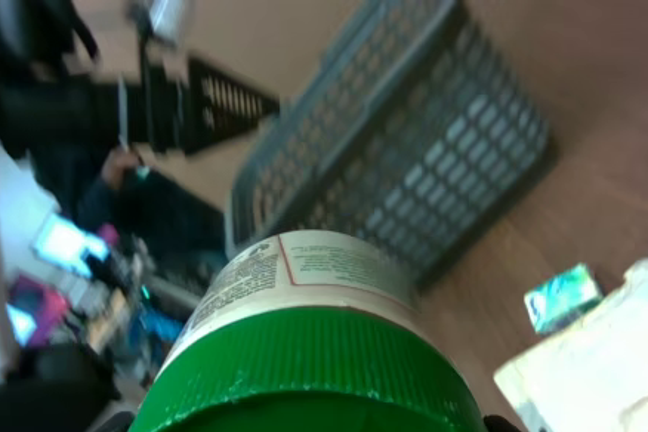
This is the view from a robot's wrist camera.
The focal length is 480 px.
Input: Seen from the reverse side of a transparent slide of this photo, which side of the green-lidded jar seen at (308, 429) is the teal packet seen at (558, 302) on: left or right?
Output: Left.
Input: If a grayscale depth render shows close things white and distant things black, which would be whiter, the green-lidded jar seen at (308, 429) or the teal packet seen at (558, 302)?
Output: The green-lidded jar.
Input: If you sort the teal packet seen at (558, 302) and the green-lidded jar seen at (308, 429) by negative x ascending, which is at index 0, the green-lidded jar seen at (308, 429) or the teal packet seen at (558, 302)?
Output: The teal packet.
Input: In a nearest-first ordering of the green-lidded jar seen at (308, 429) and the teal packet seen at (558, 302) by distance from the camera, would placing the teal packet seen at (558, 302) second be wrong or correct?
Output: Correct.
